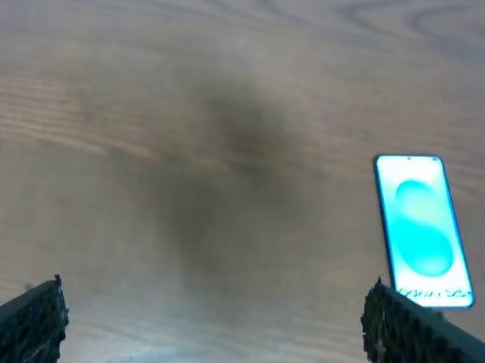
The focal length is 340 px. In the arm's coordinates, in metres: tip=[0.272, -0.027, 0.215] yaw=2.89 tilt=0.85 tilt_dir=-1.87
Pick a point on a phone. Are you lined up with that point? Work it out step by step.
Phone: at (430, 278)
Where the gripper would land if lowered vertically: (202, 316)
Error right in the image ≈ 0.220 m
Error up in the image ≈ 0.036 m
Image right, in the arm's axes = (cos(yaw), sin(yaw)) = (cos(2.89), sin(2.89)) = (-0.969, 0.249)
Image up, in the arm's axes = (-sin(yaw), cos(yaw)) = (-0.249, -0.969)
Move = error right × image right + error up × image up = 0.220 × (-0.969, 0.249) + 0.036 × (-0.249, -0.969) = (-0.222, 0.020) m
New position = tip + move = (0.272, -0.027) + (-0.222, 0.020) = (0.050, -0.007) m
Distance to move = √((-0.222)² + 0.020²) = 0.223 m
Lined up (within 0.02 m)? 0.223 ≥ 0.02, so no
